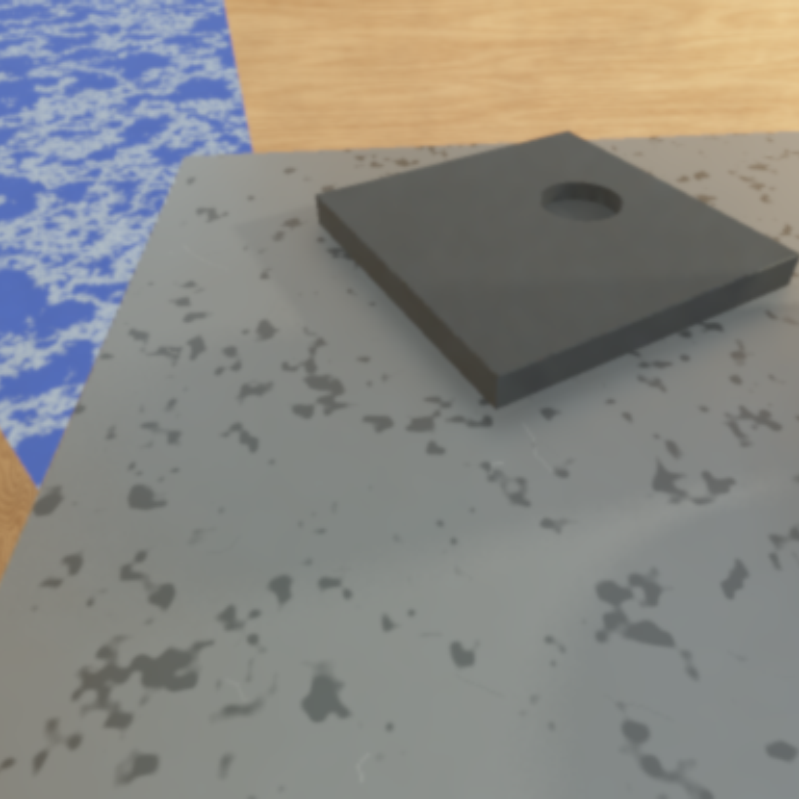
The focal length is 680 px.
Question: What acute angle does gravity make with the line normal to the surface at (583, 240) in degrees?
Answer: 0

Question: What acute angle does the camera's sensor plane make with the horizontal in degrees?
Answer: 47

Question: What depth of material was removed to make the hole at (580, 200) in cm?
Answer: 0.8

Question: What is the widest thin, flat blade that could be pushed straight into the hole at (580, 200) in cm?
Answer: 3.2

